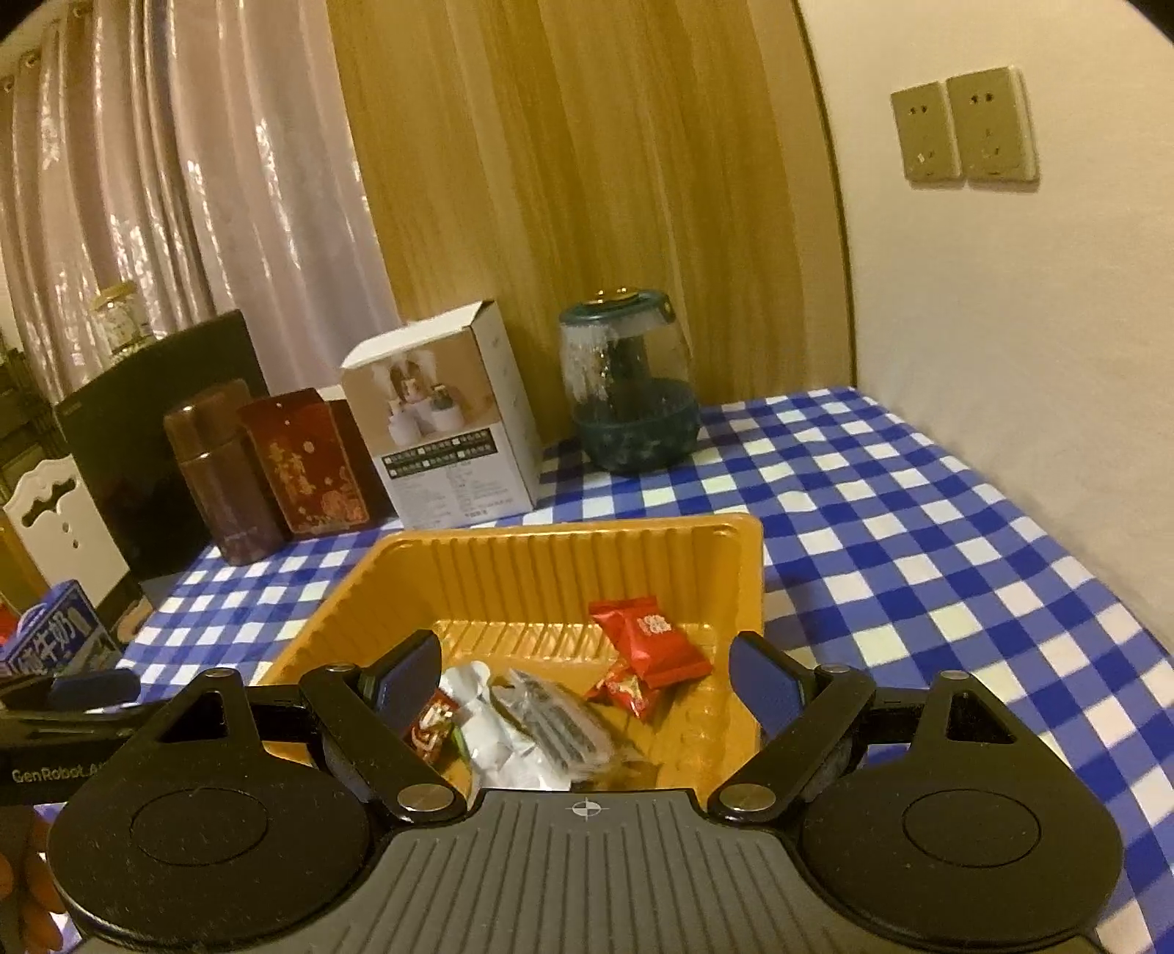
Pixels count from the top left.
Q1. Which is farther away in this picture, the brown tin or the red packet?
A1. The brown tin.

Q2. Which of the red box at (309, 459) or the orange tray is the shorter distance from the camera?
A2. The orange tray.

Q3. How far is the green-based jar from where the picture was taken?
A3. About 475 mm.

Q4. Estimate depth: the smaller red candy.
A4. About 280 mm.

